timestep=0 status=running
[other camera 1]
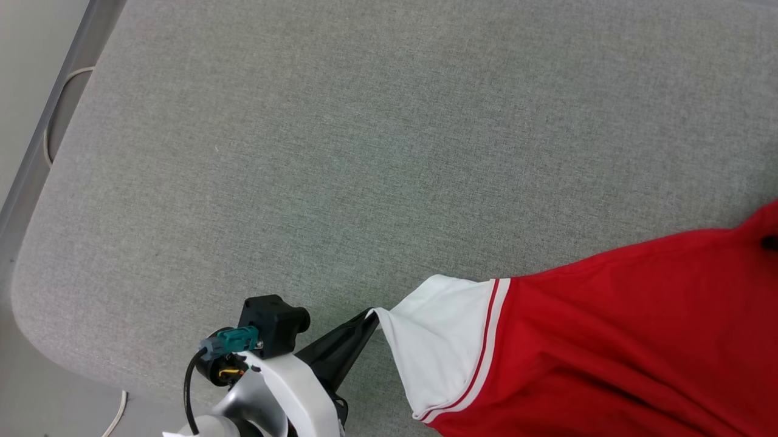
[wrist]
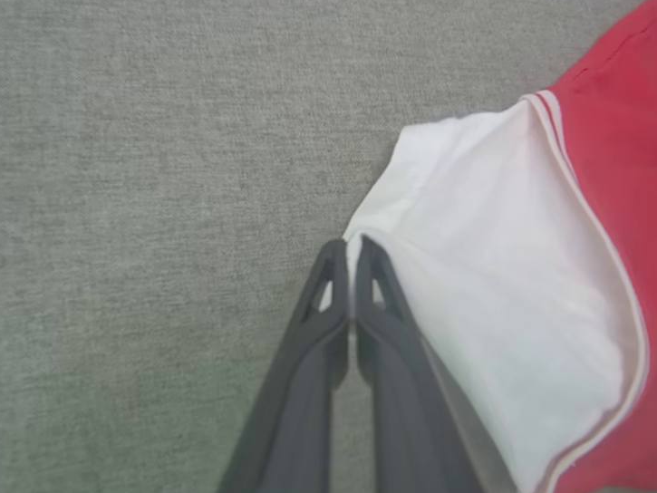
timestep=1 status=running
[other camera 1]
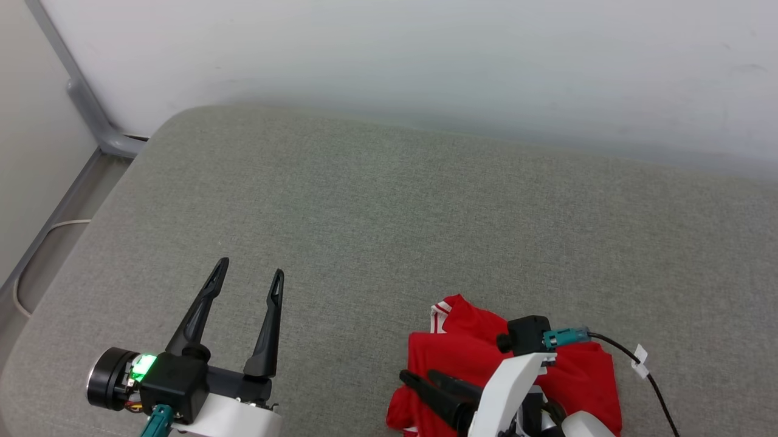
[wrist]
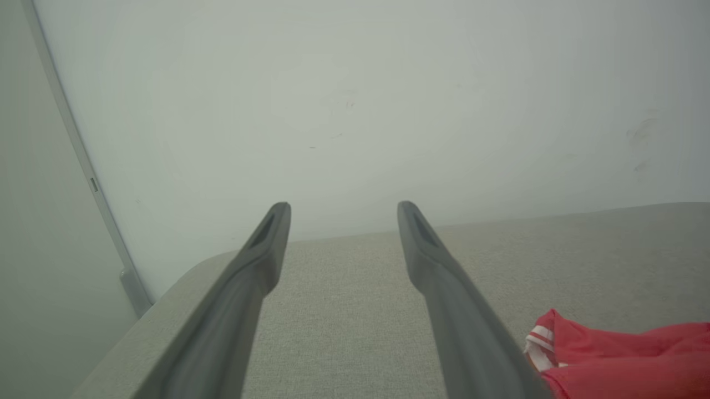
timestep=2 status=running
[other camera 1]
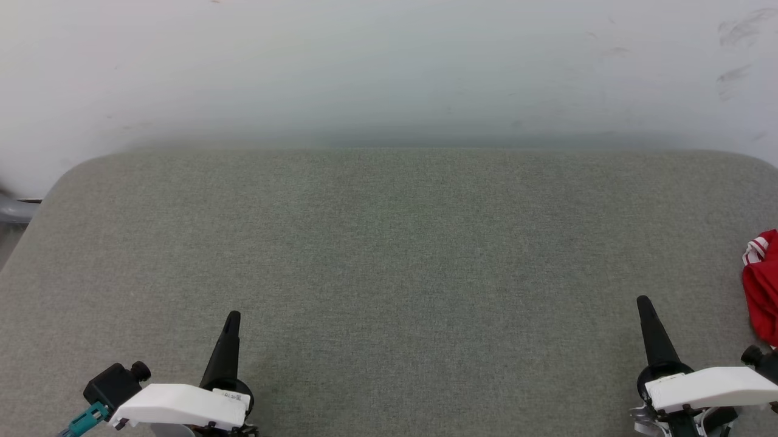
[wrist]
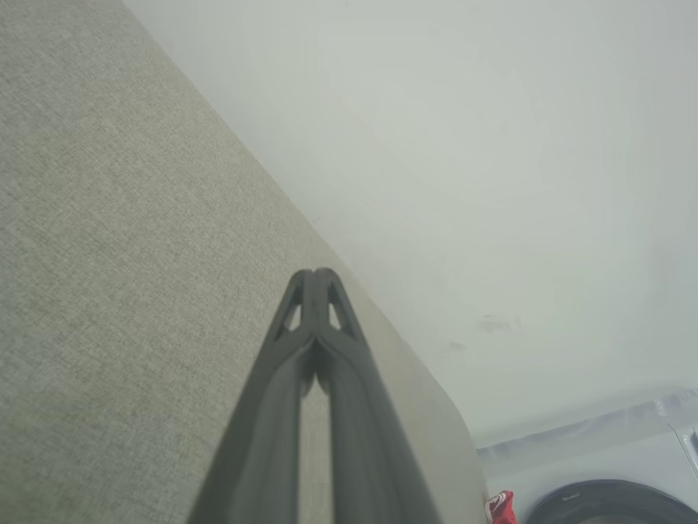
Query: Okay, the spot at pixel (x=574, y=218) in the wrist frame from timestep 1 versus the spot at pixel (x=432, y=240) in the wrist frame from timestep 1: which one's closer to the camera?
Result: That would be the spot at pixel (x=432, y=240) in the wrist frame from timestep 1.
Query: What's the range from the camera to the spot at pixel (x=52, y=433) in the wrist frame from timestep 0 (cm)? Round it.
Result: 12 centimeters from the camera.
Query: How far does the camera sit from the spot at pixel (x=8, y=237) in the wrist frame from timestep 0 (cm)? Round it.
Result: Looks like 13 centimeters.
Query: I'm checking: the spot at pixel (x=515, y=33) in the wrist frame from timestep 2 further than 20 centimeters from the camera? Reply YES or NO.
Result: YES
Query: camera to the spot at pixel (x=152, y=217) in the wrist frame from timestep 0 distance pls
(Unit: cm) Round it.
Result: It's roughly 14 centimeters from the lens.
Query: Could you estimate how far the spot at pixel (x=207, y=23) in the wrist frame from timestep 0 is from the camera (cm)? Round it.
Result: That's 16 centimeters.
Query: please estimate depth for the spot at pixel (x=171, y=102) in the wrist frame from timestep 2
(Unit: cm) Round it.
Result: I'd say 30 centimeters.
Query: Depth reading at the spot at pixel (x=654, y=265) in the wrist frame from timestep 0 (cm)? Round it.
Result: 15 centimeters or so.
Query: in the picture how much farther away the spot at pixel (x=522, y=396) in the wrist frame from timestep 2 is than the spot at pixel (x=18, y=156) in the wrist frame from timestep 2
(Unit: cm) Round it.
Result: Around 88 centimeters, I think.
